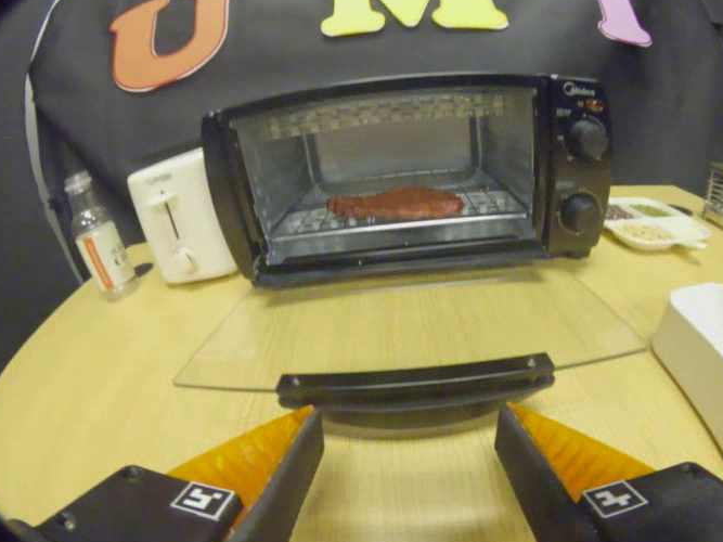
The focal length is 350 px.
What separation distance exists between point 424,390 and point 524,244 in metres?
0.20

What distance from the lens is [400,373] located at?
158 mm

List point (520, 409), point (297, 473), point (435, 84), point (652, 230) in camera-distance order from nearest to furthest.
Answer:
1. point (297, 473)
2. point (520, 409)
3. point (435, 84)
4. point (652, 230)

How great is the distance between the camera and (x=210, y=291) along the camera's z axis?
38.0cm

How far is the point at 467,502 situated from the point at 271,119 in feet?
1.21

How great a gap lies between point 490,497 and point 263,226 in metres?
0.30

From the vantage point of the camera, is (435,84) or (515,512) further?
(435,84)

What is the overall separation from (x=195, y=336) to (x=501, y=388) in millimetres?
272

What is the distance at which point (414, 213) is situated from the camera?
1.028 ft

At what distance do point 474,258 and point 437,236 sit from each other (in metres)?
0.04

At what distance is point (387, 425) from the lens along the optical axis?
0.574ft

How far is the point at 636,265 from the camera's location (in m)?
0.28

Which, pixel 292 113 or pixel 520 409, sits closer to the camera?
pixel 520 409

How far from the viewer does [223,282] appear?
1.293ft

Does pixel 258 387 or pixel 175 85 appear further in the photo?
pixel 175 85

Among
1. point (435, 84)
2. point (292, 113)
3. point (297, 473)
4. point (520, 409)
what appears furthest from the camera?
point (292, 113)

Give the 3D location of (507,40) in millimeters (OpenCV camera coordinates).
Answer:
(251, -505, 470)

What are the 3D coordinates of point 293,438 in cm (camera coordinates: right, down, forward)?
(-2.9, 7.3, 11.8)

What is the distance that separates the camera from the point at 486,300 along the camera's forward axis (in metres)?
0.28

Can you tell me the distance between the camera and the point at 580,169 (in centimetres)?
23.9

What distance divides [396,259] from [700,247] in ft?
1.18

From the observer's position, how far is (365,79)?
237mm

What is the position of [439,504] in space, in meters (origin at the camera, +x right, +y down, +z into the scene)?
(0.031, 0.126, 0.124)
